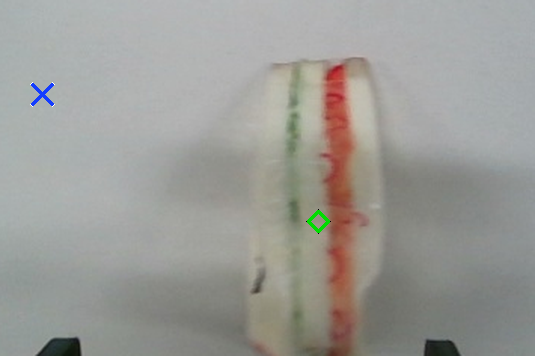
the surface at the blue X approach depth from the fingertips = 13.3 centimetres
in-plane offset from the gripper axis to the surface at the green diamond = Right 1.9 centimetres, up 1.9 centimetres
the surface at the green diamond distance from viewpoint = 22.7 centimetres
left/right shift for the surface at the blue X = Left 11.3 centimetres
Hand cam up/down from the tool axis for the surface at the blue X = Up
